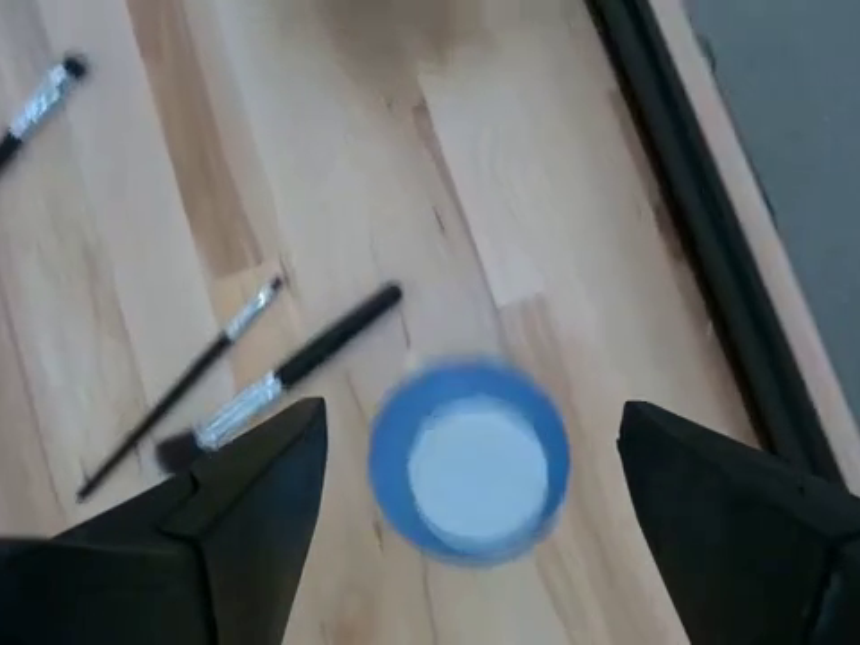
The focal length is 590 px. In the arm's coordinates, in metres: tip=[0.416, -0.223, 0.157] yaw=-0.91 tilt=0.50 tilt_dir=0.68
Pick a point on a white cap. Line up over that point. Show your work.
White cap: pixel (470, 470)
Going straight down, the gripper lands at: (474, 424)
Gap right in the image ≈ -0.001 m
Gap up in the image ≈ -0.009 m
Image right, in the arm's axes = (cos(yaw), sin(yaw)) = (cos(-0.91), sin(-0.91)) = (0.614, -0.790)
Image up, in the arm's axes = (-sin(yaw), cos(yaw)) = (0.790, 0.614)
Move = gap right × image right + gap up × image up = -0.001 × (0.614, -0.790) + (-0.009) × (0.790, 0.614) = (-0.008, -0.005) m
Target = tip + move = (0.416, -0.223) + (-0.008, -0.005) = (0.408, -0.228) m
Distance to move = √((-0.008)² + (-0.005)²) = 0.009 m
Lined up already (within 0.02 m)? 0.009 < 0.02, so yes
